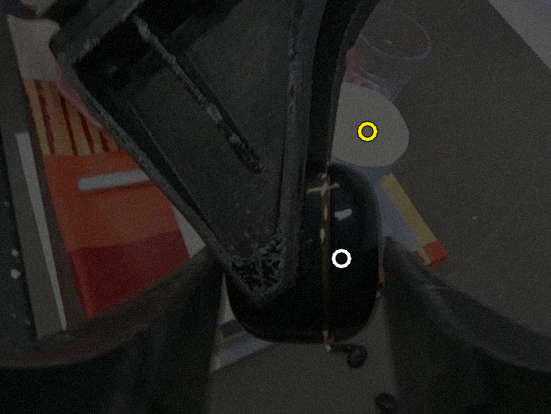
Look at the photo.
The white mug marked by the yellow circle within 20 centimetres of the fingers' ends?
Nope.

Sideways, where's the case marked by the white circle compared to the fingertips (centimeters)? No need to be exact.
1 to the right

